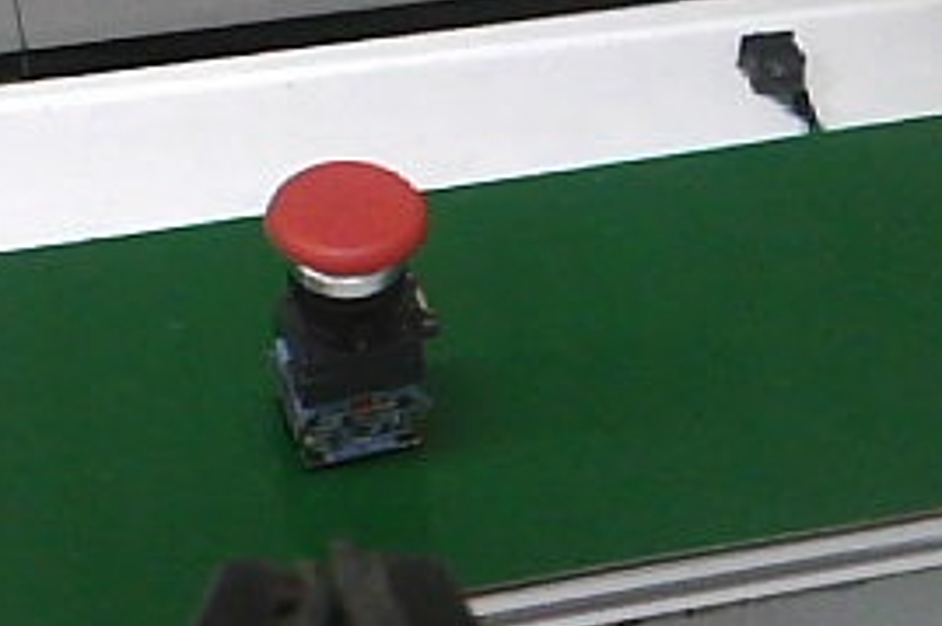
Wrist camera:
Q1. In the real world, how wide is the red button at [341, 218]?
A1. That'd be about 36 millimeters.

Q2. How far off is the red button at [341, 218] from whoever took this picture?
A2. Roughly 392 millimeters from the viewpoint.

